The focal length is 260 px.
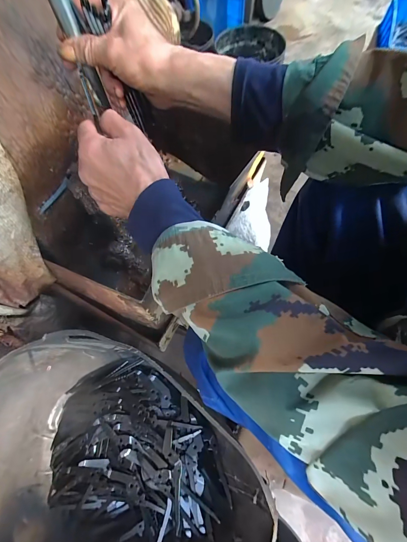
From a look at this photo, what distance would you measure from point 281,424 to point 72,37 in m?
0.426

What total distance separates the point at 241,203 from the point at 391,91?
0.298 meters

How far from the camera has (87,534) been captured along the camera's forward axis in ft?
1.182

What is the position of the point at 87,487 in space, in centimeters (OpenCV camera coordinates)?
(-20.0, 37.5, 38.5)

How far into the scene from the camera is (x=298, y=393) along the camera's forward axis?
16.7 centimetres

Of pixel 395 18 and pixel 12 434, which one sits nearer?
pixel 12 434

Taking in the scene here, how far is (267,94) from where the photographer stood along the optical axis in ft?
0.962

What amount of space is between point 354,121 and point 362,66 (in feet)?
0.150

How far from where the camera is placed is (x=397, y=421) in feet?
0.442

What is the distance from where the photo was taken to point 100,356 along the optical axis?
0.435 metres

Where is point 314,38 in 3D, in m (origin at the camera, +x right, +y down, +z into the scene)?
(0.772, -1.638, 2.149)

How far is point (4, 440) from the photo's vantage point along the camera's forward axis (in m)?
0.354

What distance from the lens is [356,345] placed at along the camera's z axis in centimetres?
16.7

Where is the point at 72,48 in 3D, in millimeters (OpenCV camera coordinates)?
(-146, -241, 296)

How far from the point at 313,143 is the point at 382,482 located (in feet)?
0.897

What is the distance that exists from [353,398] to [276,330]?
0.057m

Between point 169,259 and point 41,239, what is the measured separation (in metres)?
0.305

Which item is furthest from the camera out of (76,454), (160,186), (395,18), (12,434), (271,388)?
(395,18)

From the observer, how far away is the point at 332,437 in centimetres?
15.1

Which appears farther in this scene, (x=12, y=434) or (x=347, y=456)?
(x=12, y=434)

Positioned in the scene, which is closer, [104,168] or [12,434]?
[104,168]

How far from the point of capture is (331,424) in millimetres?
152

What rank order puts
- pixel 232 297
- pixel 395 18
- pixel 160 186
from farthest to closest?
1. pixel 395 18
2. pixel 160 186
3. pixel 232 297
